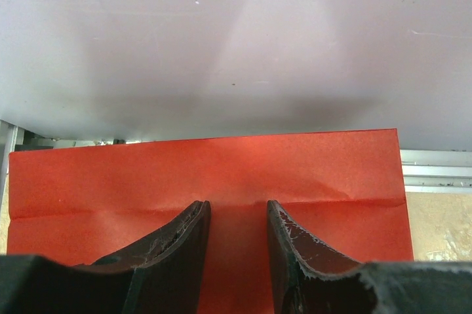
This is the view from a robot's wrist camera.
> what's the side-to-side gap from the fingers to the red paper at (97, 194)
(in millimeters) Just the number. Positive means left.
80
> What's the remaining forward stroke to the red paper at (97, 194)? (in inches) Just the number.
0.4
